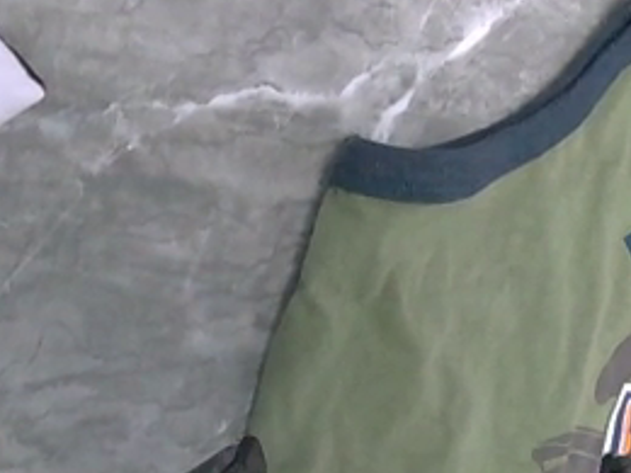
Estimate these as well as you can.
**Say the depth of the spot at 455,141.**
Around 31.6 centimeters

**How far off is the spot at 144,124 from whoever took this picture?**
Around 28.3 centimeters

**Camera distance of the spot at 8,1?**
Around 26.8 centimeters

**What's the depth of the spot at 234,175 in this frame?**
Around 29.5 centimeters

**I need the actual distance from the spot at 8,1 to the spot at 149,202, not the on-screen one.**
Around 6.2 centimeters

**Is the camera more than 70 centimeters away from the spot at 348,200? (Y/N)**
N

